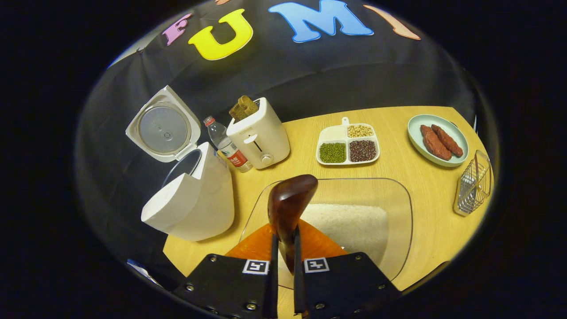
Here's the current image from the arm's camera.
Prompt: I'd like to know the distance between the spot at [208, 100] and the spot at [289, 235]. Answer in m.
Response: 0.741

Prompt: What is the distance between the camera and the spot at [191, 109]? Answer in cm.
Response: 60.7

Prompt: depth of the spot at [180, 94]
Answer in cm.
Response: 52.8

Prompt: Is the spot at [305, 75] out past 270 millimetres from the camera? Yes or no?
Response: yes

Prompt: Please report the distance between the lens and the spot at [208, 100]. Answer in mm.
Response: 577

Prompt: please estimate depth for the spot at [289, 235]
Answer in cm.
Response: 10.0

